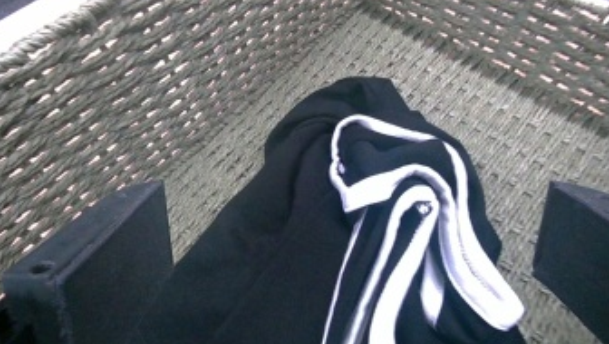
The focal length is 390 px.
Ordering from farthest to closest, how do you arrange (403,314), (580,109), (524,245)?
(580,109), (524,245), (403,314)

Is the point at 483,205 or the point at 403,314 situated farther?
the point at 483,205

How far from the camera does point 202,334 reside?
173 millimetres

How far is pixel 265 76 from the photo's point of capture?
0.281m

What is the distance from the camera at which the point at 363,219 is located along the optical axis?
0.529 feet

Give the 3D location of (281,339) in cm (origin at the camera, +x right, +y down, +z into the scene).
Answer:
(-0.9, 6.8, 16.1)

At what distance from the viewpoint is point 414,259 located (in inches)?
5.83

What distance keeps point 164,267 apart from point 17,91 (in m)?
0.119

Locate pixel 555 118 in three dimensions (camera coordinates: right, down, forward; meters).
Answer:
(0.173, -0.037, 0.264)

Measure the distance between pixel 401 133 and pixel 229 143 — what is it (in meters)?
0.127

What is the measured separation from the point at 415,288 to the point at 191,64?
0.162 m

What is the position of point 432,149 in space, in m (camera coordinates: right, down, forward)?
(0.057, -0.010, 0.173)

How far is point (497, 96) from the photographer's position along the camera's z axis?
0.902 ft

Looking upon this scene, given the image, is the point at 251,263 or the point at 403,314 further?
the point at 251,263

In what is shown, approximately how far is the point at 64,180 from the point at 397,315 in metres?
0.169

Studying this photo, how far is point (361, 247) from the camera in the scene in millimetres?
160

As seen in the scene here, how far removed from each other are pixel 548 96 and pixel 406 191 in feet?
0.609

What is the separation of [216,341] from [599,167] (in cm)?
24.9

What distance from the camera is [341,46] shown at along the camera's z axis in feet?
1.003

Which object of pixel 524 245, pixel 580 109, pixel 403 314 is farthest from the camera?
pixel 580 109

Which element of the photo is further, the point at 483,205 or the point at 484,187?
the point at 484,187

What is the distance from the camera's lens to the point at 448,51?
0.297 m

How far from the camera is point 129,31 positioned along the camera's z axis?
0.584 feet
